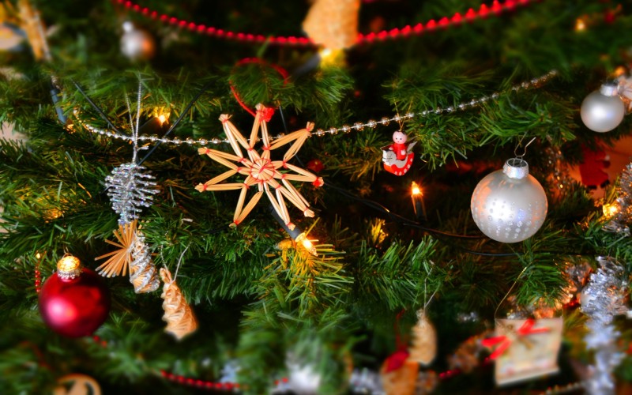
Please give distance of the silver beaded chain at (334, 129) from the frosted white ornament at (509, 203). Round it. 15 centimetres.
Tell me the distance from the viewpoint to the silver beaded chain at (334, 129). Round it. 61 centimetres.
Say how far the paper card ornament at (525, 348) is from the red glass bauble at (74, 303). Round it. 38 centimetres.
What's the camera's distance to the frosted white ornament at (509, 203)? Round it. 59 centimetres.
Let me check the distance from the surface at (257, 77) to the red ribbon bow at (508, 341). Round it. 31 centimetres.
